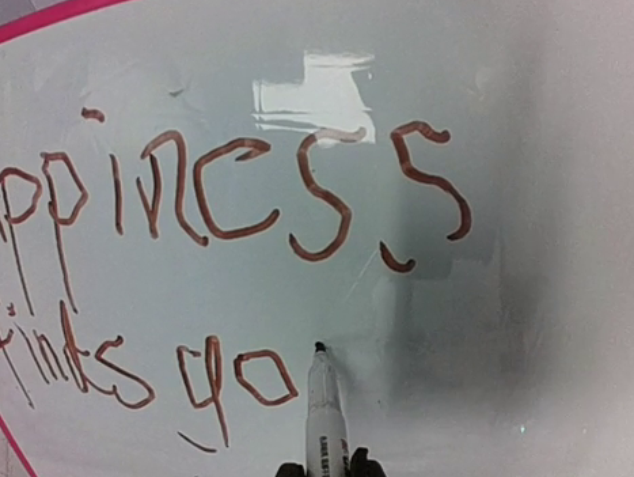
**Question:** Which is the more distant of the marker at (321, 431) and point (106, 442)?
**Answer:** point (106, 442)

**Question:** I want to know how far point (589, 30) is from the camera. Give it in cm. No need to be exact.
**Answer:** around 10 cm

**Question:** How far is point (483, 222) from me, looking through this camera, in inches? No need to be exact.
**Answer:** around 5 in

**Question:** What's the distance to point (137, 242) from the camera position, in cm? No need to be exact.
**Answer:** around 15 cm

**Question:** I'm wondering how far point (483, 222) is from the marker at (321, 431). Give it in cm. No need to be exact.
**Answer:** around 7 cm

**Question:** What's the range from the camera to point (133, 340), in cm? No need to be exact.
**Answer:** around 17 cm

